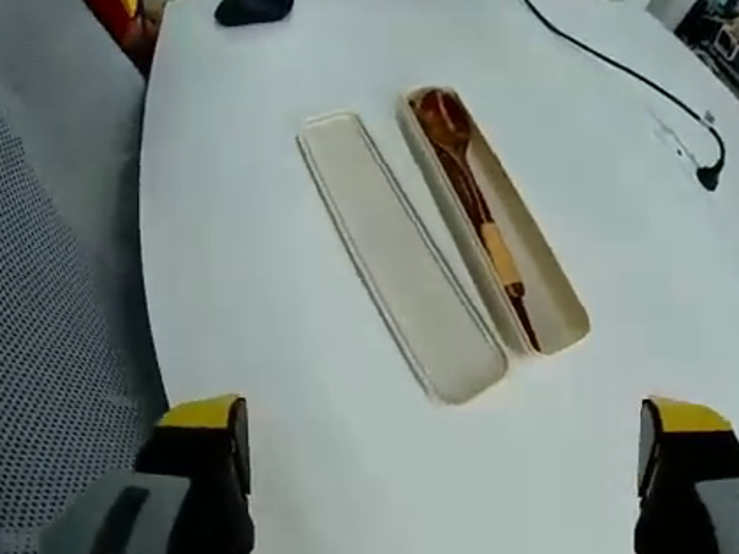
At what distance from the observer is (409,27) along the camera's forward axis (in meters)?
0.374

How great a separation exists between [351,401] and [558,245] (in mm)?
192

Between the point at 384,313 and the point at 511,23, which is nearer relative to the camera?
the point at 384,313

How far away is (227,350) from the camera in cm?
21.1

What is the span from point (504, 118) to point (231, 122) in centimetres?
25.2

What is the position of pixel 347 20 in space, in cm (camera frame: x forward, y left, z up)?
(36.9, 3.9, 30.3)

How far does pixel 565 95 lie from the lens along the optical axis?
1.150 ft

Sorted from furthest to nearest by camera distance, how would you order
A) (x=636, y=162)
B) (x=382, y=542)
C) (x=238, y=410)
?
(x=636, y=162) > (x=382, y=542) > (x=238, y=410)

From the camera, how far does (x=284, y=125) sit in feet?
0.940

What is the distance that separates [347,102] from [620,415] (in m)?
0.336

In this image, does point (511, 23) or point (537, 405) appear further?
point (511, 23)

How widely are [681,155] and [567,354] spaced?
0.360 m

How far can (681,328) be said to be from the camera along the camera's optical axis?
0.774 feet

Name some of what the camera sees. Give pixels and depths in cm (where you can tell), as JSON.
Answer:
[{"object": "brown wooden spoon", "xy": [449, 129], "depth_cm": 27.2}, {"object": "open beige cutlery case", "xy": [567, 328], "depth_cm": 21.2}, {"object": "black mouse", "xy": [252, 4], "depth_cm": 33.9}, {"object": "black cable", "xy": [611, 62]}]

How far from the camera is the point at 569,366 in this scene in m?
0.221

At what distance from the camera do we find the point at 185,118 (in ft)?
0.933

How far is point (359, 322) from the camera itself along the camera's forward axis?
0.740ft

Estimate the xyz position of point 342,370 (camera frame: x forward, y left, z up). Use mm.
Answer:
(213, 17, -54)
